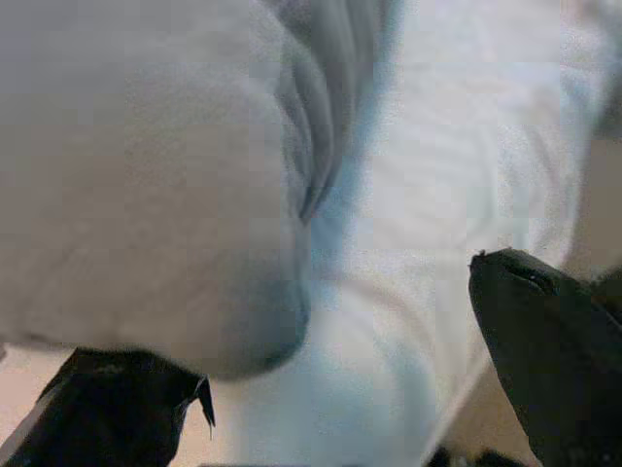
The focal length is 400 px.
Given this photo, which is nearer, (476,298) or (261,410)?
(476,298)

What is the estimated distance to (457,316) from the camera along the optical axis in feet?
0.72

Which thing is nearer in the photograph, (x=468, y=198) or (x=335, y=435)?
(x=335, y=435)

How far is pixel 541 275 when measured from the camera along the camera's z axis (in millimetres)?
79

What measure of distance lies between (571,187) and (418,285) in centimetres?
13.9

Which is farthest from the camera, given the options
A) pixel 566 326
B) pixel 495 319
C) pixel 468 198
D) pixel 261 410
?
pixel 468 198

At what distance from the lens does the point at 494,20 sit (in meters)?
0.28

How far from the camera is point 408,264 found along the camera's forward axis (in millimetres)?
217

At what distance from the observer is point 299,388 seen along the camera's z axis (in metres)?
0.19

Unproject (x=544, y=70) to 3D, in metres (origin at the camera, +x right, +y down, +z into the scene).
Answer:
(0.158, -0.114, 0.271)

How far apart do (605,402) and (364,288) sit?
0.491ft

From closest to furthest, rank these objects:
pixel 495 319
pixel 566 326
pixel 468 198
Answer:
pixel 566 326, pixel 495 319, pixel 468 198

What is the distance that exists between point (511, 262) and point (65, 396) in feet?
0.29

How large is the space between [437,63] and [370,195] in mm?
111

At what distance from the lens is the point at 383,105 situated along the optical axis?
9.79 inches

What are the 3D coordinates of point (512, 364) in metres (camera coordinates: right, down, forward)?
(0.042, 0.027, 0.083)

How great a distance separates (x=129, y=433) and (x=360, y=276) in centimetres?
15.3

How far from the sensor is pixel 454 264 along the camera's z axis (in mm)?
224

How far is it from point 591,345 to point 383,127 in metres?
0.20

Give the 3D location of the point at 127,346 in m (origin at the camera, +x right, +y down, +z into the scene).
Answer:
(-0.035, 0.021, 0.074)

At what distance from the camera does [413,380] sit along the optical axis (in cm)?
20.5

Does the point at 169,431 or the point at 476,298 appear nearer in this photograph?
the point at 169,431

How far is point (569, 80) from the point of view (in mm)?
276
